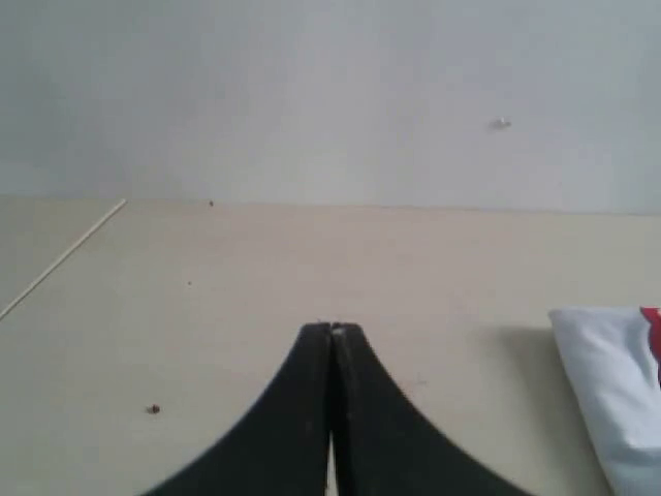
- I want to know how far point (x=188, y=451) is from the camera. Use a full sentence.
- Seen from the camera, point (x=188, y=451) lies at a depth of 0.352 metres.
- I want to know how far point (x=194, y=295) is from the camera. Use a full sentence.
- Seen from the camera, point (x=194, y=295) lies at a depth of 0.519 metres.
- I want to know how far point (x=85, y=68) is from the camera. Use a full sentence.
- Seen from the camera, point (x=85, y=68) lies at a depth of 0.620 metres.
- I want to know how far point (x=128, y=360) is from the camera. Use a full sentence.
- Seen from the camera, point (x=128, y=360) lies at a depth of 0.433 metres.
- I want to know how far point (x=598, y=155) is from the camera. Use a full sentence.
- Seen from the camera, point (x=598, y=155) lies at a depth of 0.644 metres.
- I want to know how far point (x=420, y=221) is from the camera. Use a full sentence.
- Seen from the camera, point (x=420, y=221) lies at a depth of 0.663 metres.
